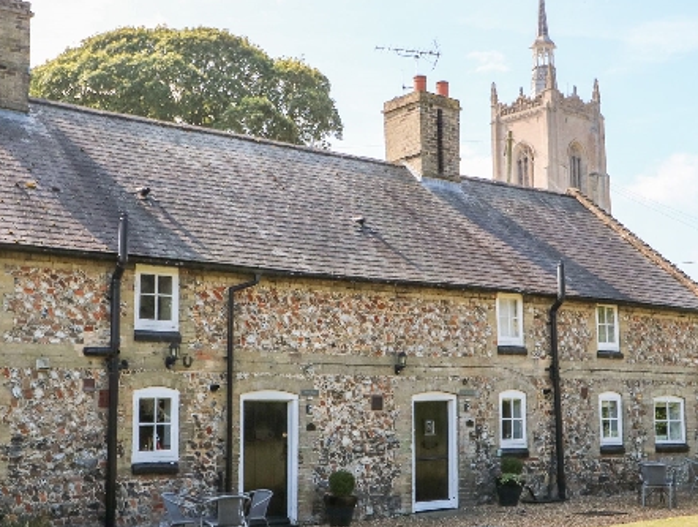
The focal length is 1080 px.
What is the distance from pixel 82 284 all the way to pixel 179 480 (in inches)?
129

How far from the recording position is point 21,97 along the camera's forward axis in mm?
18788

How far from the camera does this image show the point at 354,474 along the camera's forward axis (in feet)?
59.7

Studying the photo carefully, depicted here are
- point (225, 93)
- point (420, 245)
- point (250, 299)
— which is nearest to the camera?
point (250, 299)

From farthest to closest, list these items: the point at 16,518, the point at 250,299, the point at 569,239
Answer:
the point at 569,239 → the point at 250,299 → the point at 16,518

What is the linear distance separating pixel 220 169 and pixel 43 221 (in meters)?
4.75

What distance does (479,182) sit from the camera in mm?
25172

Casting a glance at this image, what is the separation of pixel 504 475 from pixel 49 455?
8.42 m

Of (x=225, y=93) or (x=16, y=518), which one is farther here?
(x=225, y=93)

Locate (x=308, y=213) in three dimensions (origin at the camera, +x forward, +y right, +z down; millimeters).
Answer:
(19995, -746, -924)

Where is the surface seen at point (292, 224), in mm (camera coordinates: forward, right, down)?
(19298, -1002, -694)

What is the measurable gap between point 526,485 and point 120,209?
922 cm

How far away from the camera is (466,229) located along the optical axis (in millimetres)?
22393

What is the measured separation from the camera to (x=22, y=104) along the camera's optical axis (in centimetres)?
1877

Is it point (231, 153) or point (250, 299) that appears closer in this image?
point (250, 299)

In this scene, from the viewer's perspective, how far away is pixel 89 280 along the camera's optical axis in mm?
15994

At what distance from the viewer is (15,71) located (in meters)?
18.7

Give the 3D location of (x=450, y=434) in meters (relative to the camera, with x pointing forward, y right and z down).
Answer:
(19.54, 1.85, 3.11)

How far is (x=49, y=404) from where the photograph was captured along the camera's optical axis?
50.3ft

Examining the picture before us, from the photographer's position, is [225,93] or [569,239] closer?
[569,239]

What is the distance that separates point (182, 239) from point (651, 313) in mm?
11104

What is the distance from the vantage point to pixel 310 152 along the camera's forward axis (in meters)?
22.5

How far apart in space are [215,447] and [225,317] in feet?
6.65
